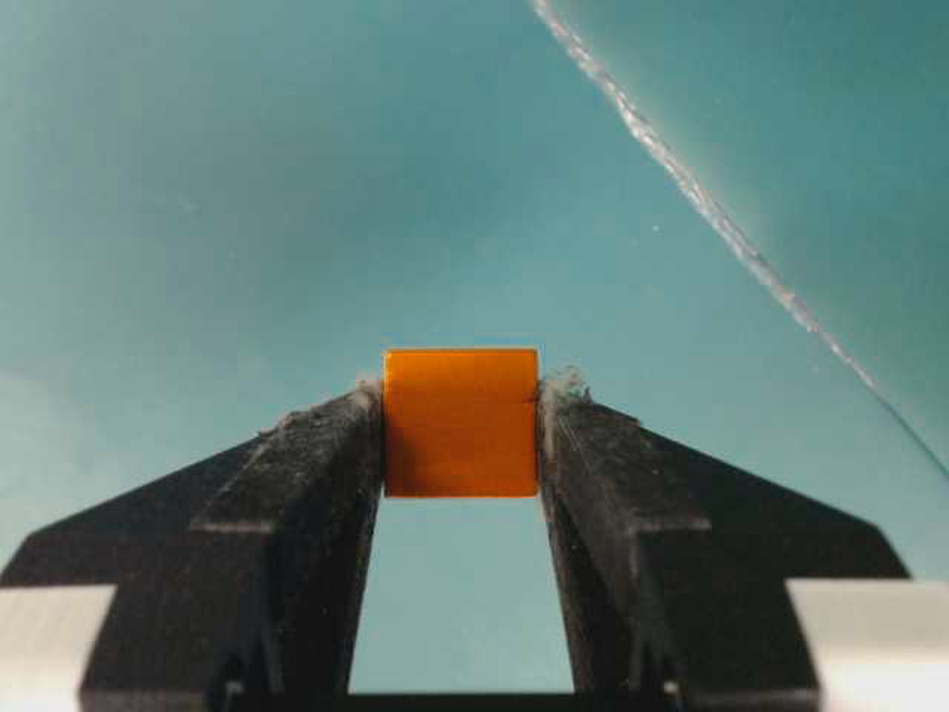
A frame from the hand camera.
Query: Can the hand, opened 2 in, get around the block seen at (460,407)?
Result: yes
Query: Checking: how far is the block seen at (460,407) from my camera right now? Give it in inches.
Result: 5.5 in
